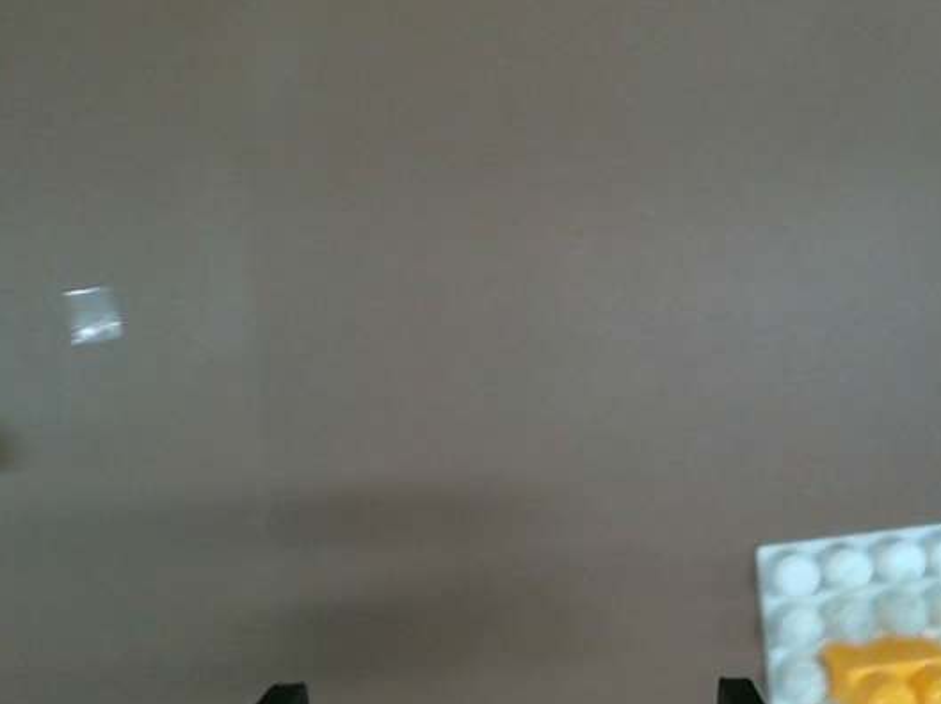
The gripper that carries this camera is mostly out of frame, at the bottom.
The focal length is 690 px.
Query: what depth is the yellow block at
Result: About 14.7 inches.
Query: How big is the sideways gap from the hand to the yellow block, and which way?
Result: 7.3 inches to the right.
